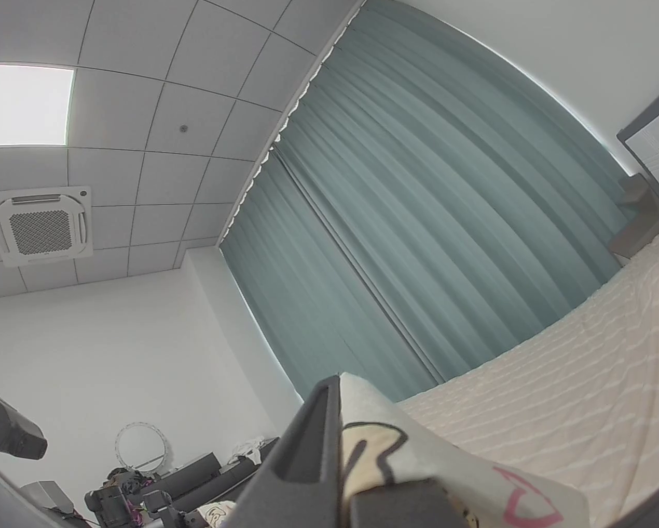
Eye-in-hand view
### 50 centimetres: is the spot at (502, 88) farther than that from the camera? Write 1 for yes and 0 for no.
1

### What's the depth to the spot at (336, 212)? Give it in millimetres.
I'd estimate 2152 millimetres.

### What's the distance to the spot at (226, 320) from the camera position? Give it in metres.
Roughly 2.92 metres.

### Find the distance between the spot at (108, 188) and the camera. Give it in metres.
Somewhere near 1.81 metres.

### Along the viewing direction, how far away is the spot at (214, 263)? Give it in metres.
Around 3.27 metres.

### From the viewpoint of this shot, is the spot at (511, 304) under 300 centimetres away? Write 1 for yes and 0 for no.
1

